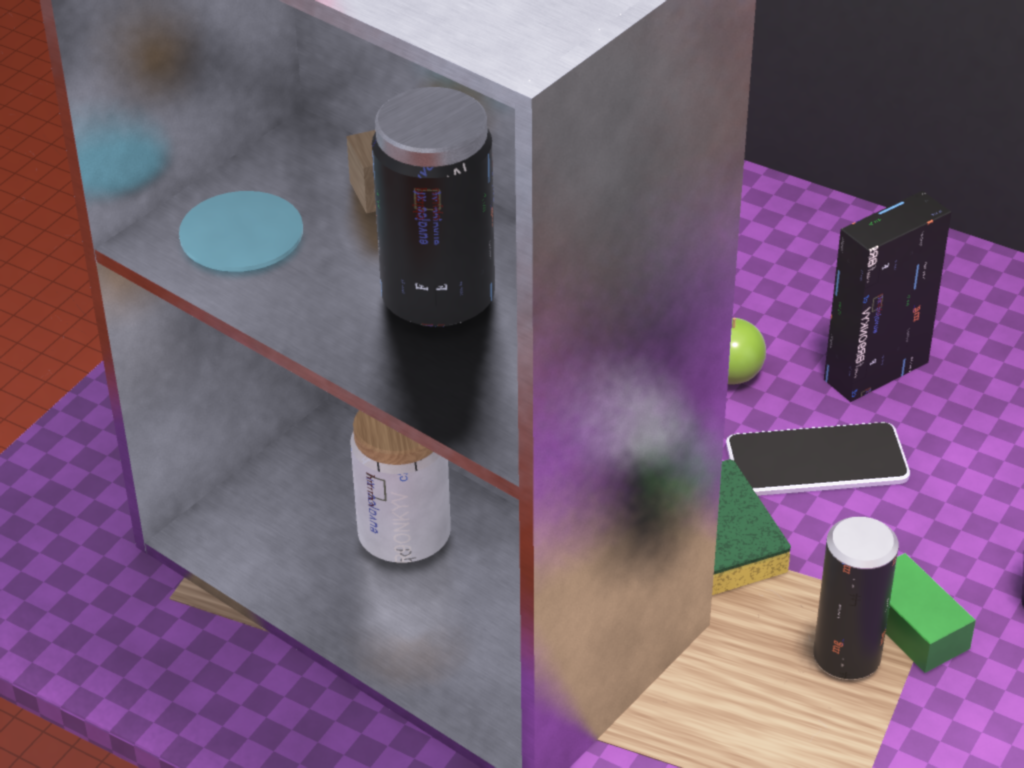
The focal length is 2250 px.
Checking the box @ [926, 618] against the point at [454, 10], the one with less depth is the point at [454, 10].
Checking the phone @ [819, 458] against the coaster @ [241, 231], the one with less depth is the coaster.
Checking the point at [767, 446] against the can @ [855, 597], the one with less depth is the can @ [855, 597].
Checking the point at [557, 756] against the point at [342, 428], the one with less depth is the point at [557, 756].
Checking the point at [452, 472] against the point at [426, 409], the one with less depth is the point at [426, 409].
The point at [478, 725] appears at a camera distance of 5.6 feet.
